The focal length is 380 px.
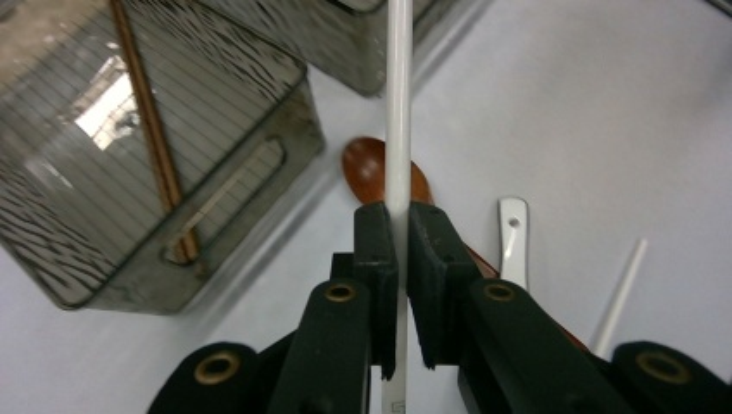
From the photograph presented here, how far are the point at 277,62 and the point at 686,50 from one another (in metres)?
0.283

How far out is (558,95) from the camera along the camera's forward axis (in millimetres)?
258

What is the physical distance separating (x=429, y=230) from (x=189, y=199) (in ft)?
0.403

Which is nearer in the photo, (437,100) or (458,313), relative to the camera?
(458,313)

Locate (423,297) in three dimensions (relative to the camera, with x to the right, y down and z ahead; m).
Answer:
(0.013, 0.020, 0.084)

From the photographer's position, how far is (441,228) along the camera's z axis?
89 millimetres

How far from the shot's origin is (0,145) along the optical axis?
27.3cm

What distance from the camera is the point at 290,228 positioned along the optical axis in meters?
0.240

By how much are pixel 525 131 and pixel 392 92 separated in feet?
0.614

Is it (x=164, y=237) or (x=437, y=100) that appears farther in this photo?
(x=437, y=100)

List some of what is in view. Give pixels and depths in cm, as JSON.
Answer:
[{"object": "white chopstick", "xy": [397, 111], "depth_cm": 9.5}]

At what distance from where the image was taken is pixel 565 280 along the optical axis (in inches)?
8.66

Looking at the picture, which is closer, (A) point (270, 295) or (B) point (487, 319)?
(B) point (487, 319)

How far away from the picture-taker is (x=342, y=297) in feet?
0.229

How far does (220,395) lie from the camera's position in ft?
0.167

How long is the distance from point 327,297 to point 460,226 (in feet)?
0.583

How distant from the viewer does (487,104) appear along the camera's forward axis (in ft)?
0.851

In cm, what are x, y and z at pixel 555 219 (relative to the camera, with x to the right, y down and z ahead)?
(11.7, 0.8, 23.1)
